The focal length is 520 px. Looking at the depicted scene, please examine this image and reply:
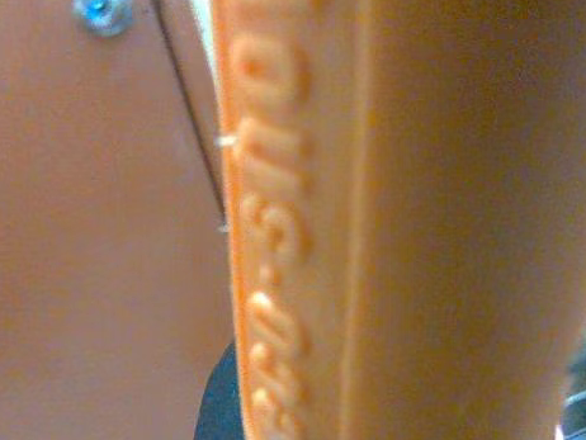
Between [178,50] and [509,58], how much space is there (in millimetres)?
569

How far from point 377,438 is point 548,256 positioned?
0.03 m

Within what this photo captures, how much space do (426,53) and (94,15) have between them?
0.57m

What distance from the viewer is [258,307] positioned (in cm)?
6.1

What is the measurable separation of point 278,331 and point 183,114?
567 mm

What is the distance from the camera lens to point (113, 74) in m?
0.56

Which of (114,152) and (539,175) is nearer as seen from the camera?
(539,175)

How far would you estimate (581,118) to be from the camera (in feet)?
0.14

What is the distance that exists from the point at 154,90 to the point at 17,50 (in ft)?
0.45

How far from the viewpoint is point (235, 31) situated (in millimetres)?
53

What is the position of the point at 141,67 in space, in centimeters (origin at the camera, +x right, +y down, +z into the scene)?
(-16.4, -16.4, 56.5)

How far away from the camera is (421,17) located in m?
0.04

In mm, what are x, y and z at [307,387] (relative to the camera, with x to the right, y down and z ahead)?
(2, 20, 60)

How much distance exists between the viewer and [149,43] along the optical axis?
559 mm

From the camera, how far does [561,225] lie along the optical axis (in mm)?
48

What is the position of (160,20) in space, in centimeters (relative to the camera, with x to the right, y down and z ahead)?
(-14.0, -21.0, 55.4)

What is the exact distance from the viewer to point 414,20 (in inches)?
1.66

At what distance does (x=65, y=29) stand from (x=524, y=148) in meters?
0.58

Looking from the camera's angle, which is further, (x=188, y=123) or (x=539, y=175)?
(x=188, y=123)

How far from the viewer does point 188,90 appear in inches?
23.05

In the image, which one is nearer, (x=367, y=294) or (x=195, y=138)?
(x=367, y=294)
